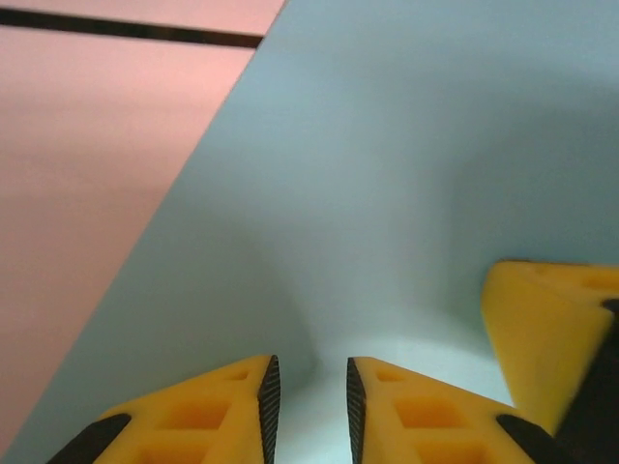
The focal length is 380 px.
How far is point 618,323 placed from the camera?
67mm

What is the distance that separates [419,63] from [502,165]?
0.161ft

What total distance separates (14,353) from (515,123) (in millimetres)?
166

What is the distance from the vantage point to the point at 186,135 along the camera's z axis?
0.296 feet

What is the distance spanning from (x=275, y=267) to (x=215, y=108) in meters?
0.042

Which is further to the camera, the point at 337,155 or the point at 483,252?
the point at 483,252

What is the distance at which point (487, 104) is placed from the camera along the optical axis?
0.452 ft

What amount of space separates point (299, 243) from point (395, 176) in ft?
0.126

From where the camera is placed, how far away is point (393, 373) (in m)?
0.080

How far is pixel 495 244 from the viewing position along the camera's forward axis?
136 millimetres

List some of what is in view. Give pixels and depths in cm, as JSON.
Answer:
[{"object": "table", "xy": [87, 174], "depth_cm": 8.1}, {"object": "paper", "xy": [387, 174], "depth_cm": 11.6}]

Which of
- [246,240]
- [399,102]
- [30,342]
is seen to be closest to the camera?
[30,342]

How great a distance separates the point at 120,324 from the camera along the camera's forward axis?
8.2cm

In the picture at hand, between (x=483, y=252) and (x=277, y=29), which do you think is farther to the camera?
(x=483, y=252)

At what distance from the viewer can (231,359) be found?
0.093 meters

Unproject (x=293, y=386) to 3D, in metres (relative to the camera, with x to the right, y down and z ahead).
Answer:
(-0.003, 0.037, 0.093)

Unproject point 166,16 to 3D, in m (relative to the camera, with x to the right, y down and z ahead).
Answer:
(-0.033, -0.051, 0.089)

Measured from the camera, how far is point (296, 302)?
3.96 inches
